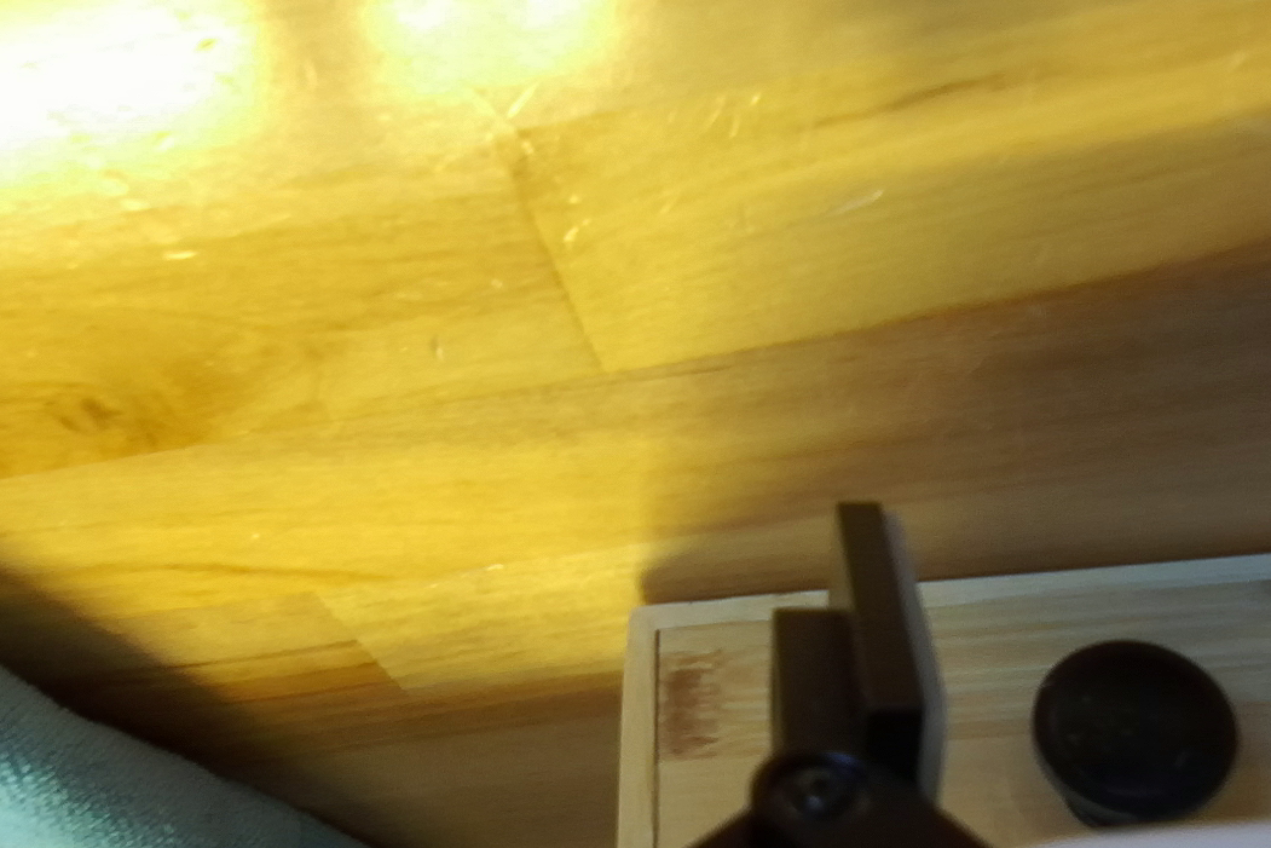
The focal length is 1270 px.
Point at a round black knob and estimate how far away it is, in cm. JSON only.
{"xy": [1134, 727], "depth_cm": 19.5}
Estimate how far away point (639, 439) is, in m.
0.21
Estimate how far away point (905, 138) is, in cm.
16.2
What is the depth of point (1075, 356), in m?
0.20
